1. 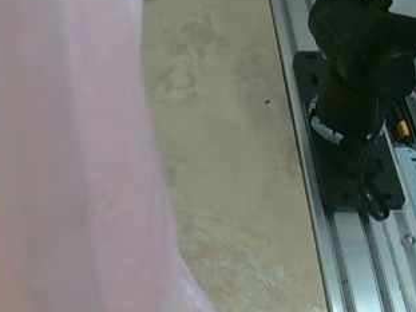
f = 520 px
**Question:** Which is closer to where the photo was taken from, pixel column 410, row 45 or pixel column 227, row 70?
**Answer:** Pixel column 410, row 45.

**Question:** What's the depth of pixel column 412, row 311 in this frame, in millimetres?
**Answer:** 410 millimetres.

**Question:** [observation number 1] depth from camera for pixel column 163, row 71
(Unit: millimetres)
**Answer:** 558 millimetres.

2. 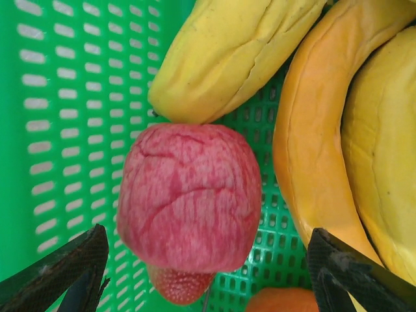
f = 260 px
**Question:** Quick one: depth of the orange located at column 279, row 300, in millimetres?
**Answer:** 136 millimetres.

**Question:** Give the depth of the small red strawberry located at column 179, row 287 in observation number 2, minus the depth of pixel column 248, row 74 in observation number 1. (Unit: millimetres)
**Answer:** -452 millimetres.

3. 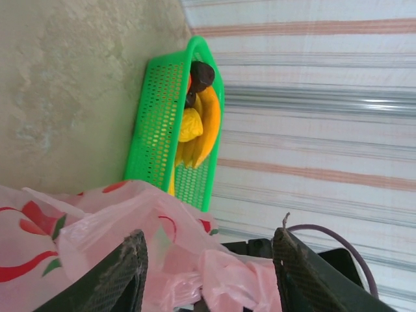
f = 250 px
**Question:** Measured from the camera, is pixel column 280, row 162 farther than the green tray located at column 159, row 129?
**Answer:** Yes.

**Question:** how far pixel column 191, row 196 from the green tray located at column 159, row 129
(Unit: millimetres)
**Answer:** 245 millimetres.

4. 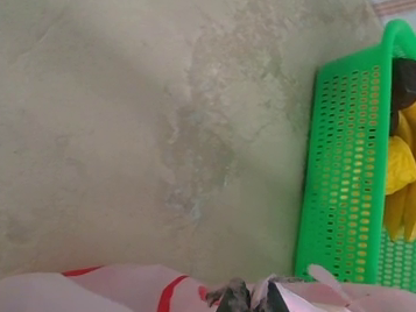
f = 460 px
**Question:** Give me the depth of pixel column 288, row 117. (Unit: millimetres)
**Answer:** 463 millimetres.

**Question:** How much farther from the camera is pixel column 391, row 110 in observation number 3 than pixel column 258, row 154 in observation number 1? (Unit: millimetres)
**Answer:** 293 millimetres.

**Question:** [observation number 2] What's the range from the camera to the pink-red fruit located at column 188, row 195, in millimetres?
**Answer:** 90 millimetres.

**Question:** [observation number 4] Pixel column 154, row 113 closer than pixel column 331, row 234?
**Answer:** Yes.

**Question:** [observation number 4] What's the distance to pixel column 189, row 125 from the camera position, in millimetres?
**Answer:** 351 millimetres.

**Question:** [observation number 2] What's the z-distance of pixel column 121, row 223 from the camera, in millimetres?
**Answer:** 101 millimetres.

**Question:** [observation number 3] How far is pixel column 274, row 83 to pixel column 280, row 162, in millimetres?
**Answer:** 267 millimetres.

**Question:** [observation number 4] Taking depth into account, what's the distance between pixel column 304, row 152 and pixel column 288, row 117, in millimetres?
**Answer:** 49 millimetres.

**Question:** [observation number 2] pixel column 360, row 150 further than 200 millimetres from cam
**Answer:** No.

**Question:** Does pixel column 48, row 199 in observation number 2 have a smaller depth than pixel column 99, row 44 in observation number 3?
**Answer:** Yes.

